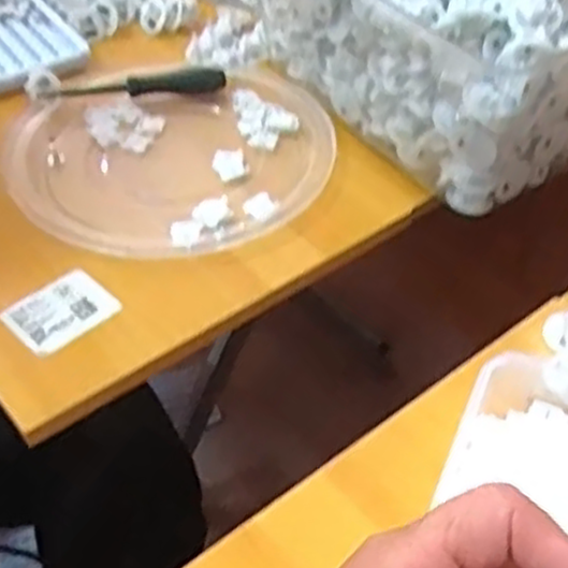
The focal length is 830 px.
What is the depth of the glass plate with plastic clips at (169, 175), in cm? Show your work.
Edges: (8, 192), (337, 141)
Real size ≈ 24.8 cm
Apparent size = √((337 − 8)² + (192 − 141)²) = 333 px
Distance from the camera = focal length × real size ÷ apparent size = 830 × 24.8 ÷ 333 = 61.8 cm
